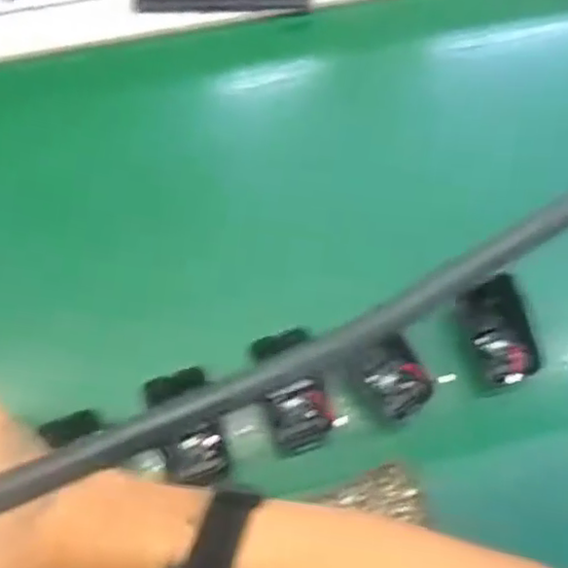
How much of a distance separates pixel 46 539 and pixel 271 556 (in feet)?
0.30

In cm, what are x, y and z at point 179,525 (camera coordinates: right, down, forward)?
(-4.5, 10.4, 28.1)

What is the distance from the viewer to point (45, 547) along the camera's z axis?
10.26 inches

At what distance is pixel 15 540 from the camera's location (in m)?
0.26

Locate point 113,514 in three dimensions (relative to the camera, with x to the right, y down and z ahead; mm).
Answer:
(-73, 98, 278)

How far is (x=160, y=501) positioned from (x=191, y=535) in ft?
0.07

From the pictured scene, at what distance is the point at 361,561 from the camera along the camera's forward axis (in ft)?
0.93

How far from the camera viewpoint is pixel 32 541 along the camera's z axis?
0.26 metres

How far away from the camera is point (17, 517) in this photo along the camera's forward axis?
0.26m

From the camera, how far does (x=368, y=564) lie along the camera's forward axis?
283 mm

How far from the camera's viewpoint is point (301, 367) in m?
0.13

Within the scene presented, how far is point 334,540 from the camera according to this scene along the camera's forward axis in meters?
0.29

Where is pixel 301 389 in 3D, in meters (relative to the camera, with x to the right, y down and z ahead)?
(0.012, 0.069, 0.430)

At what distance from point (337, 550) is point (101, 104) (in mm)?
521

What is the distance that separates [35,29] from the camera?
0.55m

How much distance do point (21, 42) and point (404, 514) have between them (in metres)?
0.49
